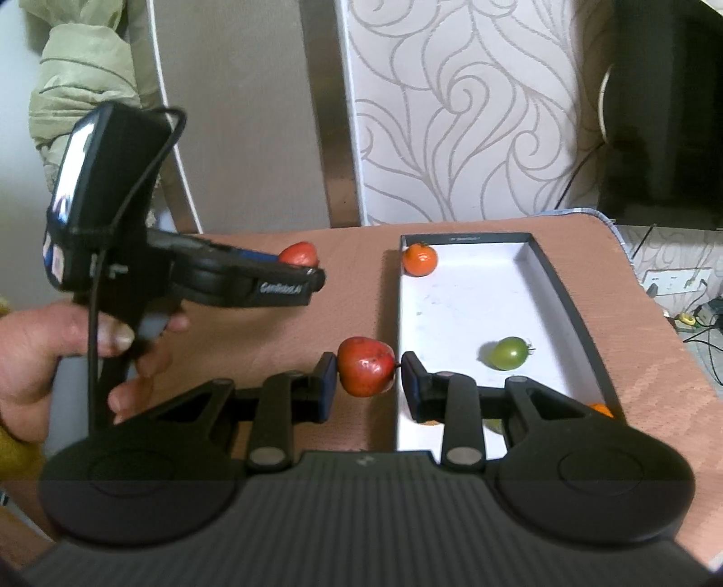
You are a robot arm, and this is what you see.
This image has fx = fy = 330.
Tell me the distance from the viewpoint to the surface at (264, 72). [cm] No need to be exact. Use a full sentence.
The surface at (264, 72) appears at a camera distance of 45 cm.
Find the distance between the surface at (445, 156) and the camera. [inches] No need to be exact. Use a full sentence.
The depth of the surface at (445, 156) is 22 in.
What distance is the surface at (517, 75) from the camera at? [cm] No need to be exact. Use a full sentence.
Looking through the camera, the surface at (517, 75) is about 46 cm away.
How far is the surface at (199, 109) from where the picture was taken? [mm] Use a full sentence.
Measured from the camera, the surface at (199, 109) is 480 mm away.
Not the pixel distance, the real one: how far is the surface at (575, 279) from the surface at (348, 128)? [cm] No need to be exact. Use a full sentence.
A string stretched from the surface at (575, 279) to the surface at (348, 128) would measure 40 cm.
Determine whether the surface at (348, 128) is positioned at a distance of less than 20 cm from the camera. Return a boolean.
false
